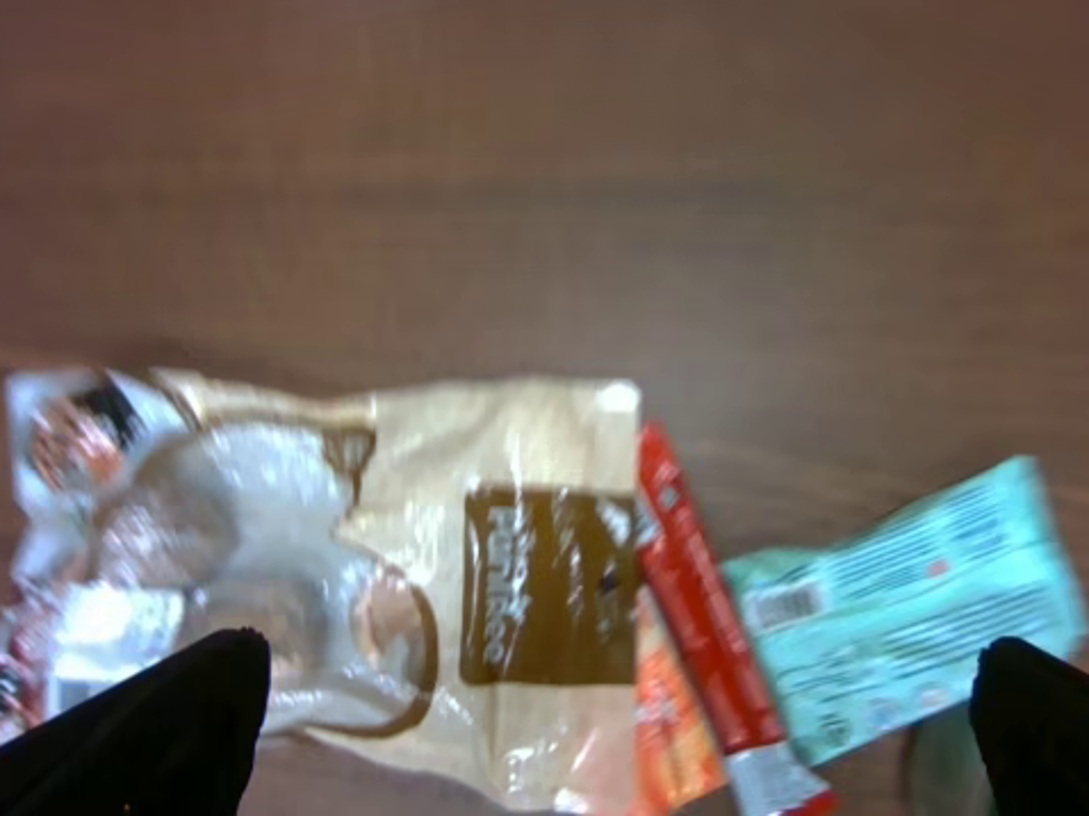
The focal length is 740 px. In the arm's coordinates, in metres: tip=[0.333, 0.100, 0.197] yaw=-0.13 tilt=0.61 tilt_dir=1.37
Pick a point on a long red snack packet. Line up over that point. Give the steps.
Long red snack packet: pixel (725, 678)
Going straight down, the gripper lands at: (603, 585)
Gap right in the image ~ 0.045 m
Gap up in the image ~ -0.033 m
Image right, in the arm's axes = (cos(yaw), sin(yaw)) = (cos(-0.13), sin(-0.13)) = (0.992, -0.130)
Image up, in the arm's axes = (-sin(yaw), cos(yaw)) = (0.130, 0.992)
Move = gap right * image right + gap up * image up = 0.045 * (0.992, -0.130) + (-0.033) * (0.130, 0.992) = (0.040, -0.039) m
Goal = tip + move = (0.333, 0.100) + (0.040, -0.039) = (0.373, 0.061) m
Length of the move = sqrt(0.040**2 + (-0.039)**2) = 0.056 m
Already lined up (within 0.02 m)? 0.056 >= 0.02, so no
